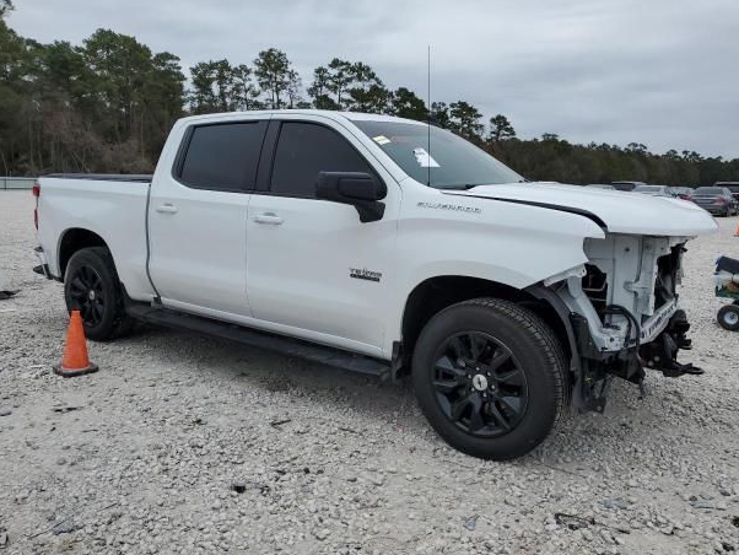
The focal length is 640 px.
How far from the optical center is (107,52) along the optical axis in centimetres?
7026

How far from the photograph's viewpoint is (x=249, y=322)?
15.3 ft

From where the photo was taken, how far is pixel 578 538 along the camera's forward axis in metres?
2.92

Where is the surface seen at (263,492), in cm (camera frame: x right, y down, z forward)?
(-54, 110, 327)

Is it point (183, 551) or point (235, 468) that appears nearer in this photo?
point (183, 551)

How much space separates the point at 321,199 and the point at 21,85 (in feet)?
241

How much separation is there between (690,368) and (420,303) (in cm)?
171

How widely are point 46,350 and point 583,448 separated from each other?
449 cm

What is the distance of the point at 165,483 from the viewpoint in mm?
3354

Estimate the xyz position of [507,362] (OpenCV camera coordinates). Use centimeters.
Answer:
(76, 47, 350)

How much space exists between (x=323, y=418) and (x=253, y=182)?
1729mm

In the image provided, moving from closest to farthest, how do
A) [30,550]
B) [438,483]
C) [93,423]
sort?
[30,550], [438,483], [93,423]

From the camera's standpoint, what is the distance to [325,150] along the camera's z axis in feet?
14.1

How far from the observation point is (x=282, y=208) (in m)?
4.30

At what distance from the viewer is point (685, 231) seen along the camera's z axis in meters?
3.36

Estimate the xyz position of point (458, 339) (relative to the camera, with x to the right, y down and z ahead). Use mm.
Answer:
(504, 350, 3605)

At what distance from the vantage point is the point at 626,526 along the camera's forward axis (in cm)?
302

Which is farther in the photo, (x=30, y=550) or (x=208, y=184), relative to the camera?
(x=208, y=184)

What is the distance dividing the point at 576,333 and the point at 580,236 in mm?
542

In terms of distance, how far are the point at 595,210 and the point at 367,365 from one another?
1.65m

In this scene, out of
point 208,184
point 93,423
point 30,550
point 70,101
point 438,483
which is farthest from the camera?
point 70,101

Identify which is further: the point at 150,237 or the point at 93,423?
the point at 150,237

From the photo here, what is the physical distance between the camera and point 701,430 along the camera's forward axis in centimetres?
409
